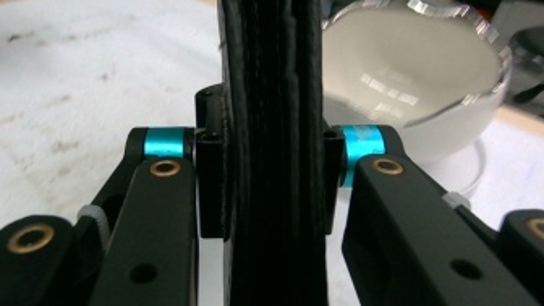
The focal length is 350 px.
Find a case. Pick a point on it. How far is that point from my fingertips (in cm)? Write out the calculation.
Where the fingertips would meet: at (255, 152), depth ≈ 11.2 cm
Case: at (271, 36), depth ≈ 7.0 cm
Ahead = object depth − fingertip depth = 7.0 − 11.2 = -4.2 cm
Right of the fingertips ≈ 0.0 cm
Down from the fingertips ≈ -2.6 cm
Straight-line distance = √(ahead² + right² + down²) = √((-4.2)² + 0.0² + (-2.6)²) = 4.9 cm
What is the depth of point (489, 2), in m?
2.229
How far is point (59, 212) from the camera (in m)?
0.237
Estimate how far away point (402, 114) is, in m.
0.285
